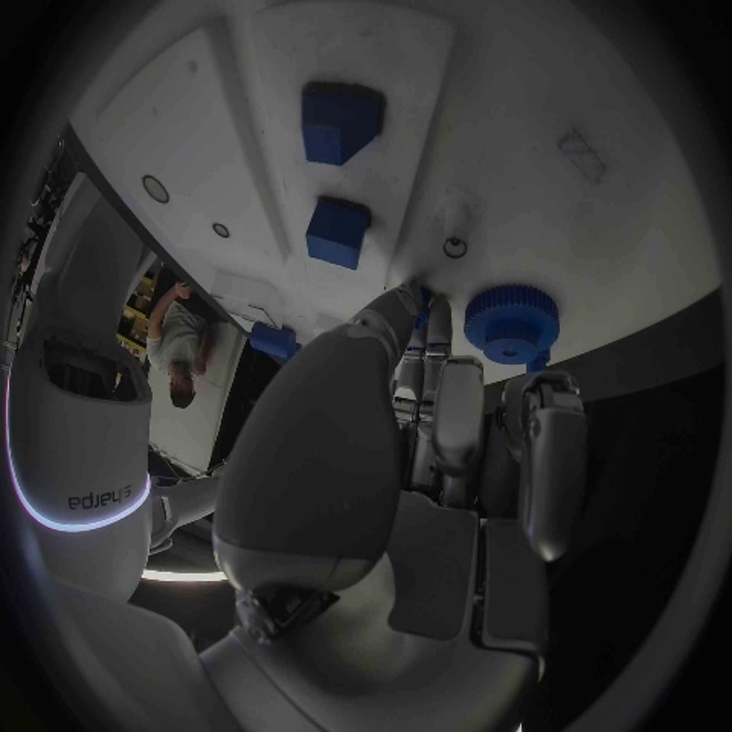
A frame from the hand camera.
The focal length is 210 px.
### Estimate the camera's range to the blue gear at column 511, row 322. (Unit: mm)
It's about 100 mm away.

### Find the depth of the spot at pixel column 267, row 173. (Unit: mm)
Depth: 72 mm.

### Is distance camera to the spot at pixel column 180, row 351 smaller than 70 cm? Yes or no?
No

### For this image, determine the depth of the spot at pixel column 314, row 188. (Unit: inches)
Estimated at 2.7 in.

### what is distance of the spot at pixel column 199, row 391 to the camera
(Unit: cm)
The spot at pixel column 199, row 391 sits about 155.1 cm away.

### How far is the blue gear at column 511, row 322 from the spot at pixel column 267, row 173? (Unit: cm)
Roughly 13.7 cm.

